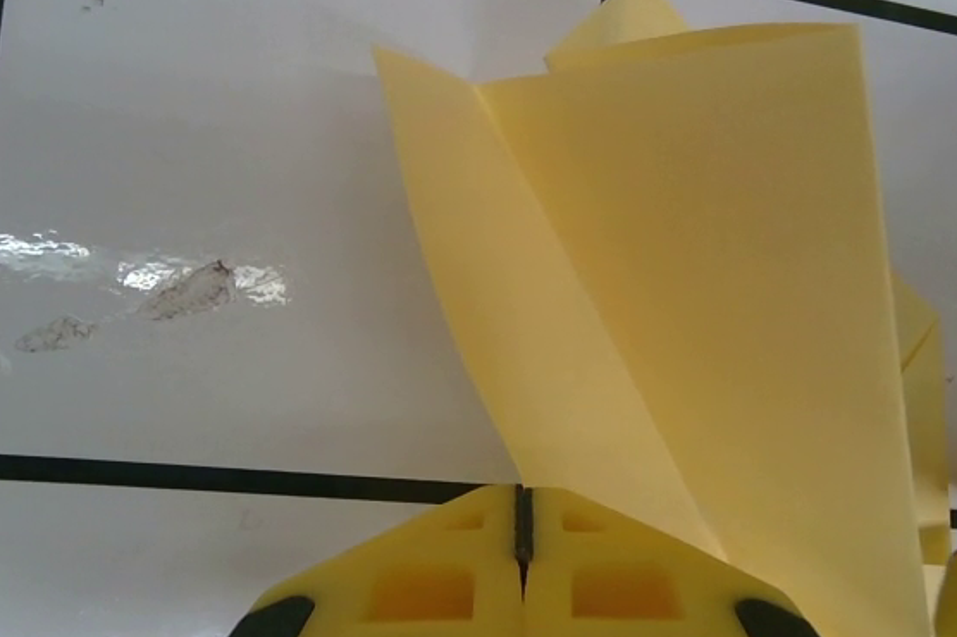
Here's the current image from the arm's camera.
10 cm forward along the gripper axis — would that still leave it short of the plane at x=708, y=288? no
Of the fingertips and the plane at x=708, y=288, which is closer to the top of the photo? the plane at x=708, y=288
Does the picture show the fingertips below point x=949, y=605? no
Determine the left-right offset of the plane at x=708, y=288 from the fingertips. 3.4 cm to the right
